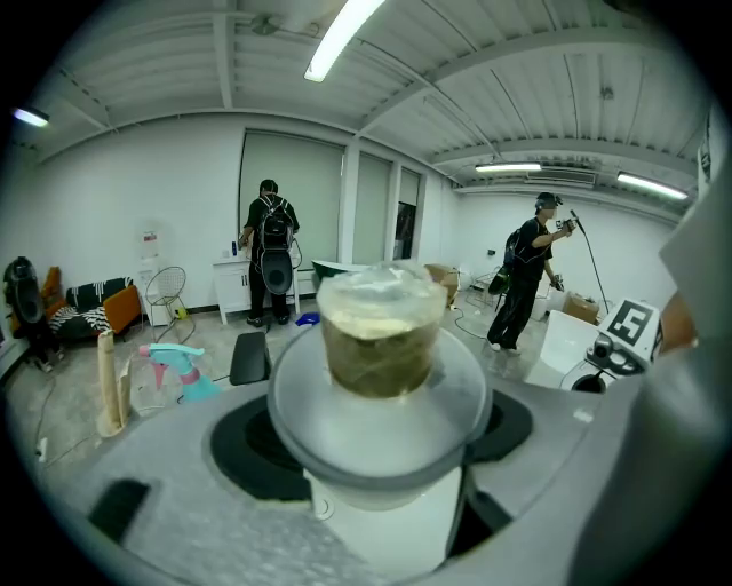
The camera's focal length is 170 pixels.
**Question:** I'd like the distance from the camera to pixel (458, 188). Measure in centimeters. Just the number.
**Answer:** 384.4

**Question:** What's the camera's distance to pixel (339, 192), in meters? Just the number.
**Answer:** 2.683

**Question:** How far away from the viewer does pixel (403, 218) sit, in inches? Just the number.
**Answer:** 144.0

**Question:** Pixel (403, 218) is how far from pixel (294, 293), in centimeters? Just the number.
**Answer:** 285.3

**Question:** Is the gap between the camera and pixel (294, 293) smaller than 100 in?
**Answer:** Yes

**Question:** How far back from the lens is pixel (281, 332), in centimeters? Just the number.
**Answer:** 172.8

